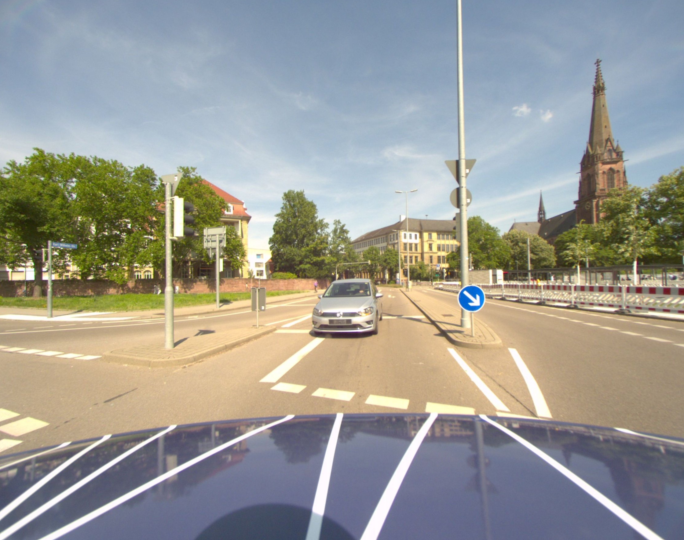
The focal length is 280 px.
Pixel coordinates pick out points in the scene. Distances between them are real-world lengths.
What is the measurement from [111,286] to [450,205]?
155 feet

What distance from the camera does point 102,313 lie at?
14.6m

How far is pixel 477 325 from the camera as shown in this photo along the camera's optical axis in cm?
808

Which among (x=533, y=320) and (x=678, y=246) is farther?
(x=678, y=246)

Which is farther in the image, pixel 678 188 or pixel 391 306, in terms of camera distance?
pixel 678 188

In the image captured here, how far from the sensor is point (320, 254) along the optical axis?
191ft

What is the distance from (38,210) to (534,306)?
35.5 metres

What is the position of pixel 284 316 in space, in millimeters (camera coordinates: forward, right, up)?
(13795, -2848, -2307)

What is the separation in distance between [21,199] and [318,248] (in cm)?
4220

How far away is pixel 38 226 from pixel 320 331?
27835 millimetres

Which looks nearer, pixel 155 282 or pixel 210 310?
pixel 210 310

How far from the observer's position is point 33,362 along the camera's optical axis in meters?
5.80

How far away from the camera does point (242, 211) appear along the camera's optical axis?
5828 centimetres

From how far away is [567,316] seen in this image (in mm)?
10934

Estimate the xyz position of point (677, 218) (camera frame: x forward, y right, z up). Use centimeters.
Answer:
(4747, 5674, 873)

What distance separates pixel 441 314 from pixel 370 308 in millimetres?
4335

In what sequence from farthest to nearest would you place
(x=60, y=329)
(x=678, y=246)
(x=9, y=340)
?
(x=678, y=246), (x=60, y=329), (x=9, y=340)

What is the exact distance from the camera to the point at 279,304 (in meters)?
22.6

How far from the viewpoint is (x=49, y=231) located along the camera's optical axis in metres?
21.7

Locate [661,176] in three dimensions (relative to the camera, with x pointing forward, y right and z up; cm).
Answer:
(4948, 5617, 1639)

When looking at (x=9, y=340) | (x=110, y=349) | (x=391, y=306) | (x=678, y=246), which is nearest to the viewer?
(x=110, y=349)

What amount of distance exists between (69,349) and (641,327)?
16150 mm

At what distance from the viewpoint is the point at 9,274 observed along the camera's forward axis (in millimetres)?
59571
